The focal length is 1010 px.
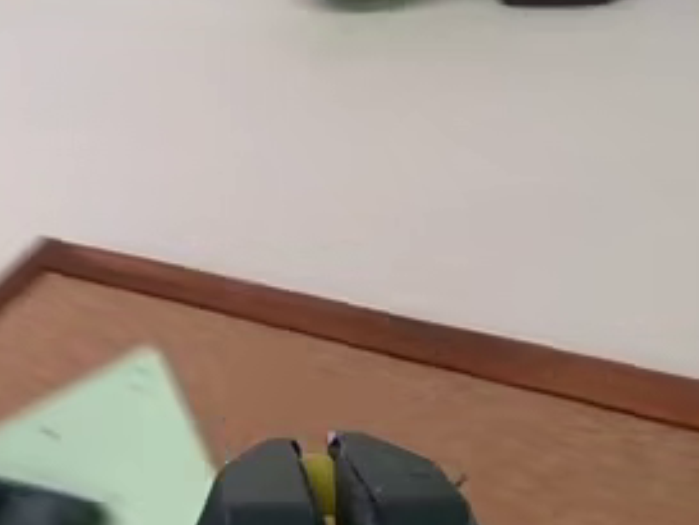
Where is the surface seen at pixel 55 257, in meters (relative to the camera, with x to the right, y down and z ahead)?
(-0.128, -0.003, 0.430)

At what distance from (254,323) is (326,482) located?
276 millimetres

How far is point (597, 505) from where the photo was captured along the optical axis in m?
0.27

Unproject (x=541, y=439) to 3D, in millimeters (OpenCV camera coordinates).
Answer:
(55, 51, 296)

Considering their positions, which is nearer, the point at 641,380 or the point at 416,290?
the point at 641,380

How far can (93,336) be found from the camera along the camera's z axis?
0.38 m

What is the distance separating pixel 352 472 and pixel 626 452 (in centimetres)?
21.7

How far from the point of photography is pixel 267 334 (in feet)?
1.18

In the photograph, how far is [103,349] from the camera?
0.37 metres

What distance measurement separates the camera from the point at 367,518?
0.08 metres

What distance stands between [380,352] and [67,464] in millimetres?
173

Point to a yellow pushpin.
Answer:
[316,482]

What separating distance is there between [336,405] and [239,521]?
24.9 cm

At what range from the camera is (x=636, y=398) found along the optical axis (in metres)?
0.30

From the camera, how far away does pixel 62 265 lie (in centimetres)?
42.5

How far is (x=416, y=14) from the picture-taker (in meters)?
0.59
